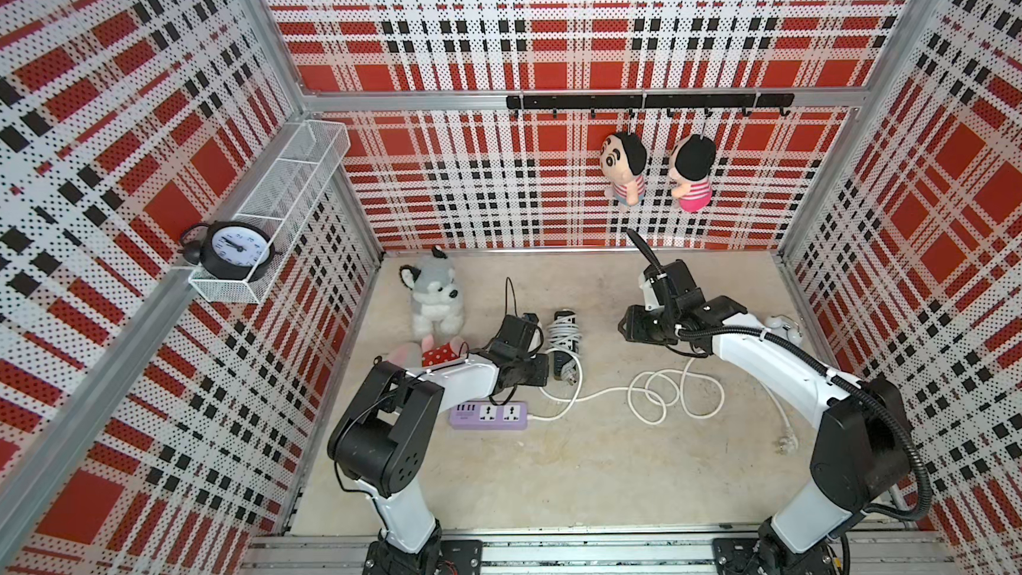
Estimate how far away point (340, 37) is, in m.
0.834
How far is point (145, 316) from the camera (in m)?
0.567
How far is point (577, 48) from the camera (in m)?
0.855
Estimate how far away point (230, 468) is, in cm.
73.0
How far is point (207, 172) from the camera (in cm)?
67.9
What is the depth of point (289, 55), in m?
0.851
